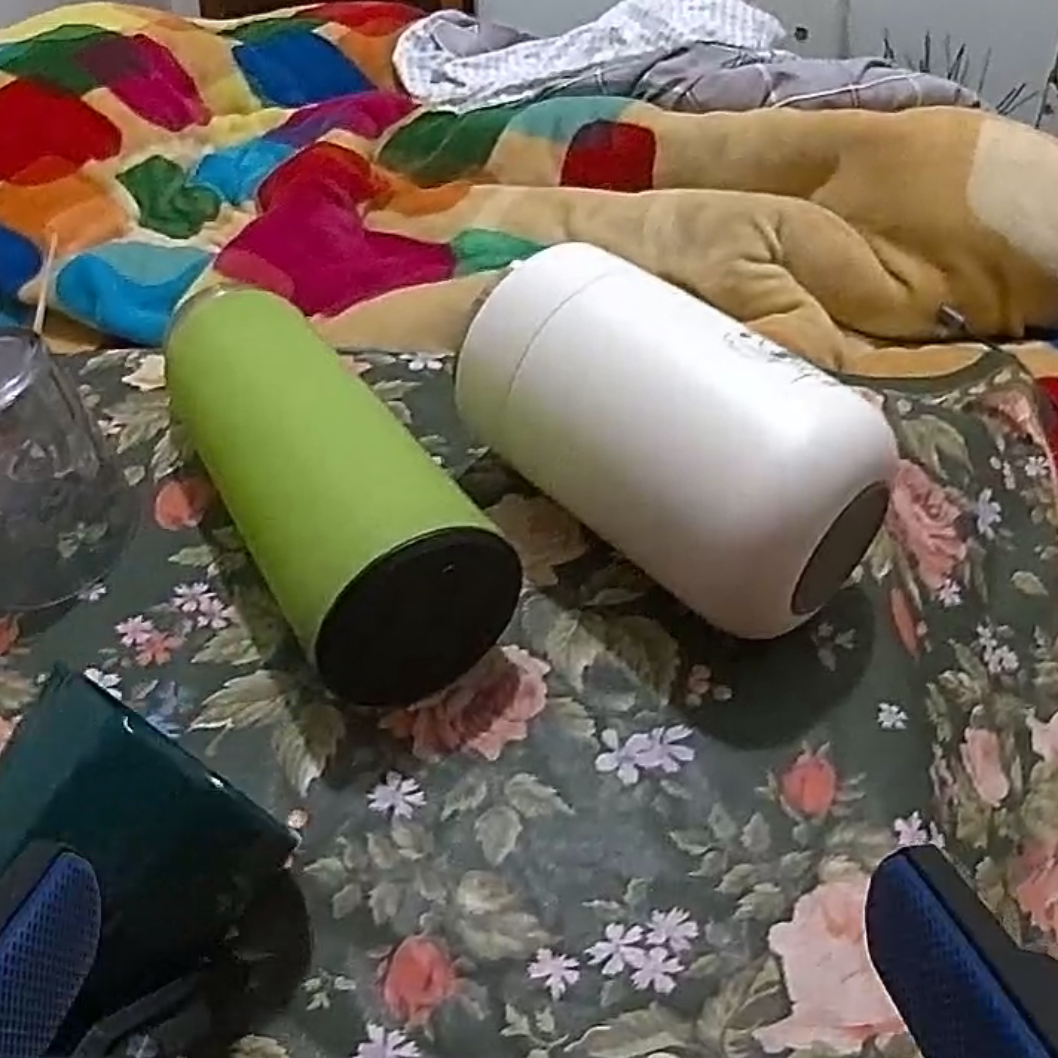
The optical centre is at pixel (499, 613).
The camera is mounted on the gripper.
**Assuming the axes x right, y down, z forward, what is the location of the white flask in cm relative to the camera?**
(7.0, -3.4, 23.7)

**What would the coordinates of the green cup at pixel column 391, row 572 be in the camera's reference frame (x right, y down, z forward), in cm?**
(-2.1, -0.7, 23.6)

